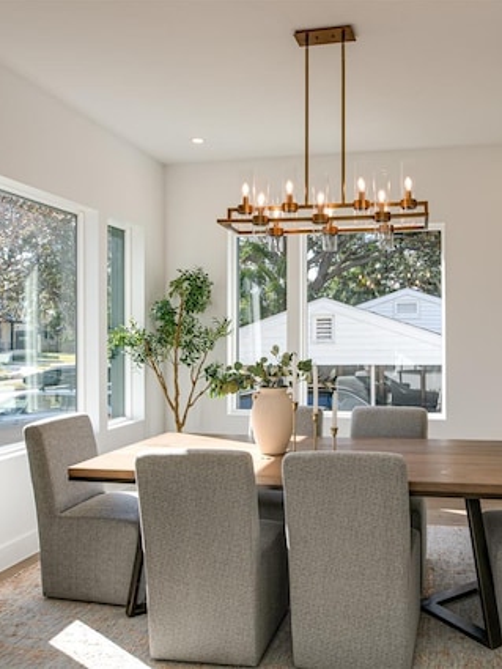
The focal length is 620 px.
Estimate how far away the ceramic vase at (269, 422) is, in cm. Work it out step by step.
Endpoints: (272, 387), (272, 456)
Real size ≈ 33.1 cm
Size in pixels = 456 - 387 = 69 px
Distance from the camera = focal length · real size / size in pixels = 620 · 33.1 / 69 = 297.4 cm
